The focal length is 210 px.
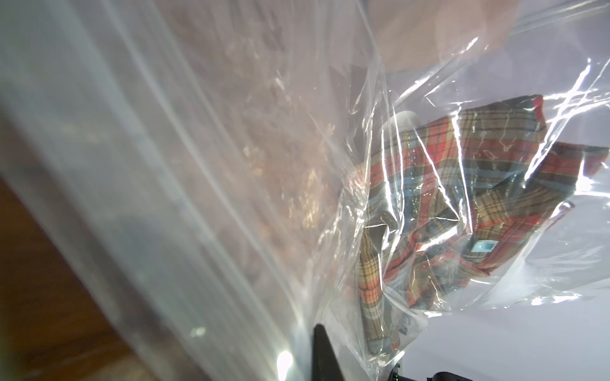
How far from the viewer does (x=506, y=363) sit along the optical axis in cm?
53.8

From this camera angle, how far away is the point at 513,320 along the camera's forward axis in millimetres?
532

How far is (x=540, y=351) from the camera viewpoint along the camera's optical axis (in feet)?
1.66

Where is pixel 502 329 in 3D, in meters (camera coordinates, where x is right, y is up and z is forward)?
(0.507, -0.318, 0.542)

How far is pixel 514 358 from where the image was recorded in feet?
1.74

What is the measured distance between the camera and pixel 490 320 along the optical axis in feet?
1.82

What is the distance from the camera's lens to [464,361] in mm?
580

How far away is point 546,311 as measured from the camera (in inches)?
19.71

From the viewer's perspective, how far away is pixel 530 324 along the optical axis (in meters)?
0.52

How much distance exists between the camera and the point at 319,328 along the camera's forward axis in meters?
0.09
